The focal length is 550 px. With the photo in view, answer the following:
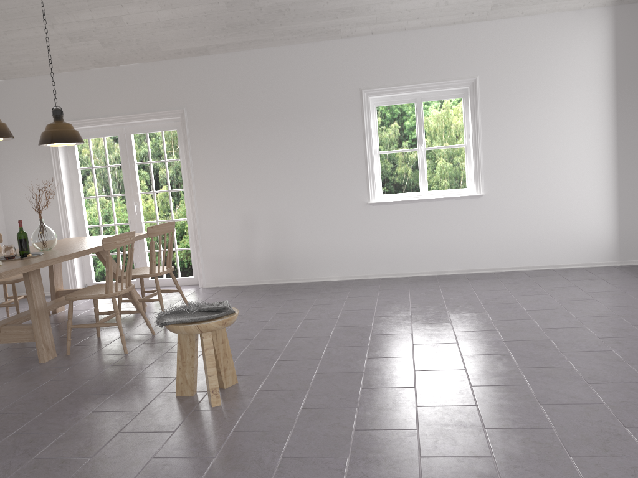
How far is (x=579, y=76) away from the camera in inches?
222

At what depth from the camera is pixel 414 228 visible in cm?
609

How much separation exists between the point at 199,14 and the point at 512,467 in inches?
202

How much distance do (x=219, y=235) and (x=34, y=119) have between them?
8.61ft

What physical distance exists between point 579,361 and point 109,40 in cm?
551

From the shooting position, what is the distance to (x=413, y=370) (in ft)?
11.0

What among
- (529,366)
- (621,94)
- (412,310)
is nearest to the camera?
(529,366)

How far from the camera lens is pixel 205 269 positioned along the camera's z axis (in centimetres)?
651

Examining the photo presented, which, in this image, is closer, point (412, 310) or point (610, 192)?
point (412, 310)

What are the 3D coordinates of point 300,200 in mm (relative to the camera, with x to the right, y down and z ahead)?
(-207, -439, 6235)

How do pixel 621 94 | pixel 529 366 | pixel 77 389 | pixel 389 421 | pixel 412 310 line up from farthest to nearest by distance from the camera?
pixel 621 94, pixel 412 310, pixel 77 389, pixel 529 366, pixel 389 421

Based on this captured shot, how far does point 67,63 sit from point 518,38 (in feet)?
16.3

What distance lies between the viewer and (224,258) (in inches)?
254

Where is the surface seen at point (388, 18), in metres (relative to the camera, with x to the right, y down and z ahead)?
(0.72, -2.27, 5.69)

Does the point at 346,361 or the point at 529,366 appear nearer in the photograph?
the point at 529,366

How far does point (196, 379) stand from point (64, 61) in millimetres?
4682

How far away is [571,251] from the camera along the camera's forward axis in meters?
5.88

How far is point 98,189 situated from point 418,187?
388cm

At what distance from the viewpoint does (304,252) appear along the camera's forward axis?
248 inches

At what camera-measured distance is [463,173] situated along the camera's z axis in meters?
6.14

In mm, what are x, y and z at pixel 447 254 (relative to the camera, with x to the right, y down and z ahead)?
(1408, 168, 6075)

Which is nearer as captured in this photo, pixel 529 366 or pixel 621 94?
pixel 529 366

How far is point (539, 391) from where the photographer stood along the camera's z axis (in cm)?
291
